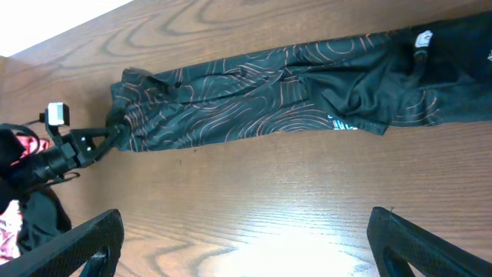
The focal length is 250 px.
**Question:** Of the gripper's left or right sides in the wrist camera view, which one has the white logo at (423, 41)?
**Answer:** right

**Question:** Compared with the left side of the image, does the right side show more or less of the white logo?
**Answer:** more

